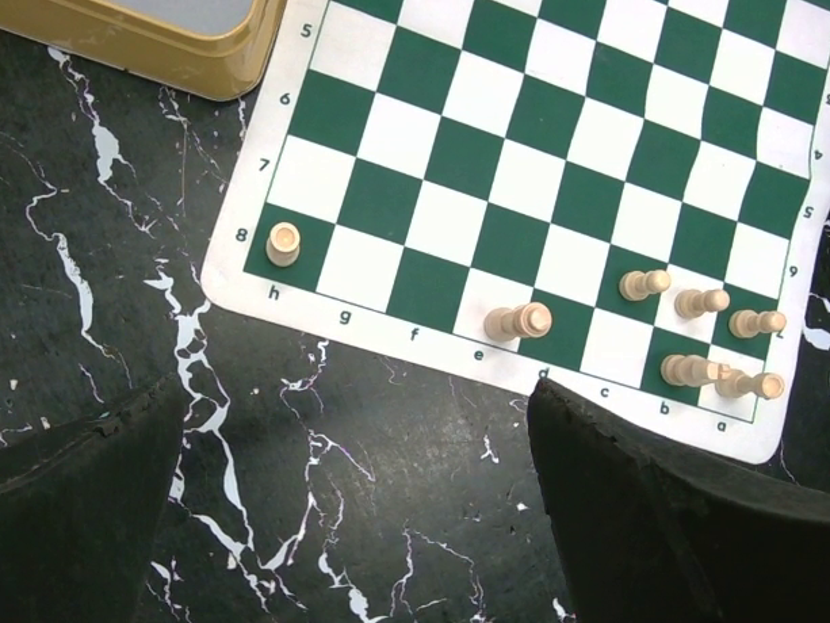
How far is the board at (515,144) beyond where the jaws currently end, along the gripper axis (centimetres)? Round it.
About 19 cm

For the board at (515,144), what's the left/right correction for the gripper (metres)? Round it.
Right: 0.08 m

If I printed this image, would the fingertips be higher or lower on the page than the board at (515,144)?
Lower

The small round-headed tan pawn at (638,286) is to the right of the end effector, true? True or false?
True

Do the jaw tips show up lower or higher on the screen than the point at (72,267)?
Lower

